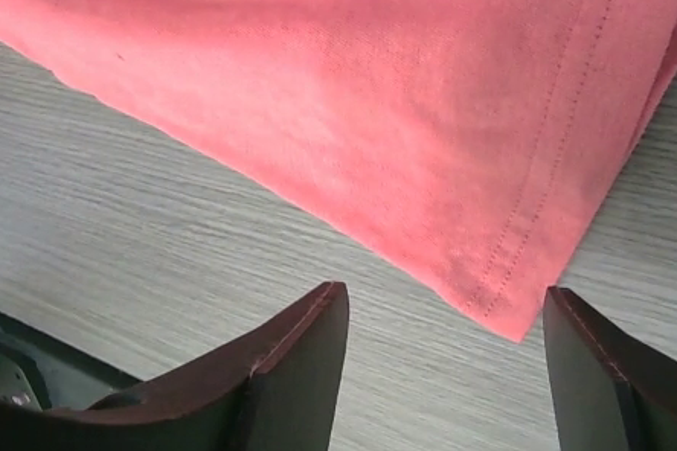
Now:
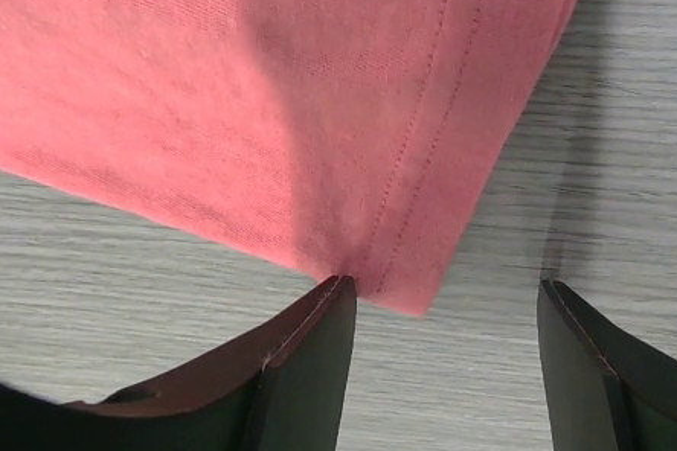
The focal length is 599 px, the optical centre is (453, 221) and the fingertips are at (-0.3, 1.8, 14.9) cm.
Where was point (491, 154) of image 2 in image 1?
[586, 217]
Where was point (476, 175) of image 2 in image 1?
[573, 233]
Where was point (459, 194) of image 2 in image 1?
[558, 245]
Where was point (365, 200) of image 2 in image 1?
[485, 239]
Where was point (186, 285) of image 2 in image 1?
[353, 280]
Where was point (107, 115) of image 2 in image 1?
[317, 148]
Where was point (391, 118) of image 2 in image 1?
[508, 178]
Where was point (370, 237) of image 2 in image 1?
[485, 269]
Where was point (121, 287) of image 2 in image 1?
[309, 273]
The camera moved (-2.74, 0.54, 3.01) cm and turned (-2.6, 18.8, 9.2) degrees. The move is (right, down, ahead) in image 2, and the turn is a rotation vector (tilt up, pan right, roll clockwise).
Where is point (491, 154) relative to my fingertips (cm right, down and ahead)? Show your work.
Same point in image 1: (586, 217)
Lens distortion: small
Corrected for the turn = (586, 217) rotated by (2.6, -18.8, -9.2) degrees = (383, 185)
Disparity in x = 383 − 491 = -108 px
Pixels from centre = 383 − 453 = -70 px
Depth = (focal length × move right − pixels from centre × move ahead) ÷ disparity = (599 × (-2.74) − (-70) × 3.01) ÷ (-108) = (-1641.26 − (-210.7)) ÷ (-108) = -1430.56 ÷ (-108) = 13.2 cm
Right of the camera = (x − centre x) × depth ÷ focal length = (491 − 453) × 13.2 ÷ 599 = 0.8 cm
Down from the camera = (y − centre y) × depth ÷ focal length = (154 − 221) × 13.2 ÷ 599 = -1.5 cm
From the fingertips = (right, down, depth) − fingertips = (0.8, -1.5, 13.2) − (-0.3, 1.8, 14.9) = (1.1, -3.3, -1.7) cm
Is that point where the fingertips would close? no
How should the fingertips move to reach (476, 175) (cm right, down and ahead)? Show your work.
Same point in image 1: (573, 233)
Lens distortion: small
Corrected for the turn = (573, 233) rotated by (2.6, -18.8, -9.2) degrees = (373, 202)
Disparity in x = 373 − 476 = -103 px
Pixels from centre = 373 − 453 = -80 px
Depth = (focal length × move right − pixels from centre × move ahead) ÷ disparity = (599 × (-2.74) − (-80) × 3.01) ÷ (-103) = (-1641.26 − (-240.8)) ÷ (-103) = -1400.46 ÷ (-103) = 13.6 cm
Right of the camera = (x − centre x) × depth ÷ focal length = (476 − 453) × 13.6 ÷ 599 = 0.5 cm
Down from the camera = (y − centre y) × depth ÷ focal length = (175 − 221) × 13.6 ÷ 599 = -1.0 cm
From the fingertips = (right, down, depth) − fingertips = (0.5, -1.0, 13.6) − (-0.3, 1.8, 14.9) = (0.8, -2.8, -1.3) cm
Is that point where the fingertips would close? no
